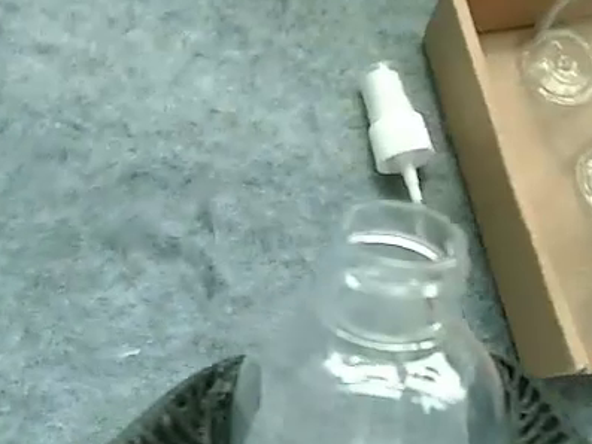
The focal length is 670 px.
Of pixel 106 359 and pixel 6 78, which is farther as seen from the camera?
pixel 6 78

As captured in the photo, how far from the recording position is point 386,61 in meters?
0.284

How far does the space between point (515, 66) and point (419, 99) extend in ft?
0.154

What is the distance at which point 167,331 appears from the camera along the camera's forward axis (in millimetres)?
244

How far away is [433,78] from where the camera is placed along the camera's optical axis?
282 millimetres

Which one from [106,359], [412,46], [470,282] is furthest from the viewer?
[412,46]

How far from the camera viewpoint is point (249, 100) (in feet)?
0.895

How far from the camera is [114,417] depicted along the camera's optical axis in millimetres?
234

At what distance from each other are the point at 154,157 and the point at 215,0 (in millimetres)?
73

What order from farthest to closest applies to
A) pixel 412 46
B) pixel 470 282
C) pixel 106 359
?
pixel 412 46 > pixel 470 282 > pixel 106 359

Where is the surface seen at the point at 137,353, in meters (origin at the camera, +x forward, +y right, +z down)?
(0.241, -0.056, 0.047)

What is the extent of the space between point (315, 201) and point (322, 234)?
0.014 m

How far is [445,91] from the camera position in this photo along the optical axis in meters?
0.271

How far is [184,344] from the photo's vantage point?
24.3 cm

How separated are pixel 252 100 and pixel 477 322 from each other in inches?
4.93

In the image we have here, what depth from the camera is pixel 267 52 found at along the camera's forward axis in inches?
11.01

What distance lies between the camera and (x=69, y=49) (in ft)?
0.890

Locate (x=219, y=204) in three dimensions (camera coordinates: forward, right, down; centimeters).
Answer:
(25.9, -2.9, -0.6)

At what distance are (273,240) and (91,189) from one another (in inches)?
2.72

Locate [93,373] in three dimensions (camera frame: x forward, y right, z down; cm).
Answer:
(23.8, -7.0, 5.3)

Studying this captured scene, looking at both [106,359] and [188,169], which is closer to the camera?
[106,359]

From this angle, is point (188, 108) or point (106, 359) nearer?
point (106, 359)

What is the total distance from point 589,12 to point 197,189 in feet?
0.625
